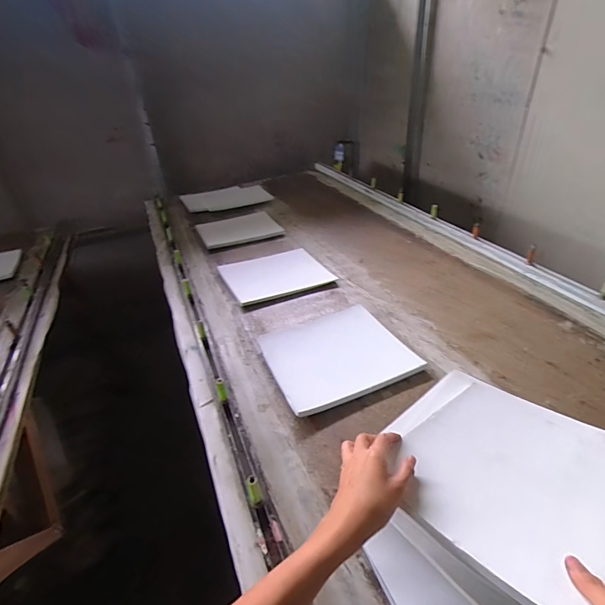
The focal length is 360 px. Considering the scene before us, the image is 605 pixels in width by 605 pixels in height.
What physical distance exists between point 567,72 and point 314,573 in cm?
146.9

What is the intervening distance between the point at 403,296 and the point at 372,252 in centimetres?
28.9

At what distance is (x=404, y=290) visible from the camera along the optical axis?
0.95 m

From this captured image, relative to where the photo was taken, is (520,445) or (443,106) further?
(443,106)

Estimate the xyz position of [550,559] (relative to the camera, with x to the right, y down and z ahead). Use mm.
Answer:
(228, 236, 335)

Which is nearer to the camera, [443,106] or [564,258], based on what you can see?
[564,258]

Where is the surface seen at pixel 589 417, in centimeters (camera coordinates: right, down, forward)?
(48.1, 19.2, 61.0)

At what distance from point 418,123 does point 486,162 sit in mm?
462

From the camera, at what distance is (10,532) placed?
62.9 cm

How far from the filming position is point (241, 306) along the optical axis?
925 millimetres

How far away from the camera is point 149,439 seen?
121.9cm

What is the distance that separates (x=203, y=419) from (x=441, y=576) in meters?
0.42

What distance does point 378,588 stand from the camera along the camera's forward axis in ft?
1.39

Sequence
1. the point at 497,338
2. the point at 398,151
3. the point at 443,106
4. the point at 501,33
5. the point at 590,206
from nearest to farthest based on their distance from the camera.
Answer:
the point at 497,338
the point at 590,206
the point at 501,33
the point at 443,106
the point at 398,151

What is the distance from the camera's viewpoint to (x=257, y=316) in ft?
2.93

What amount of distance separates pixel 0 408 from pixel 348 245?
3.216 feet

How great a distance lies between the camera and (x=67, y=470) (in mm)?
1015

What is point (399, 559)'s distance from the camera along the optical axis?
42.1 cm

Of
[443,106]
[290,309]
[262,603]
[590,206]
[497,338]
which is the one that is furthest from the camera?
[443,106]

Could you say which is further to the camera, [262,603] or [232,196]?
[232,196]

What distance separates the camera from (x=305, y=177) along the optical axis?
198.1 centimetres

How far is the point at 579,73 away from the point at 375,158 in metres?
1.50

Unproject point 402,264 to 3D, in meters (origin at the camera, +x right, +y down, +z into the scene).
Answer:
(0.294, -0.111, 1.074)
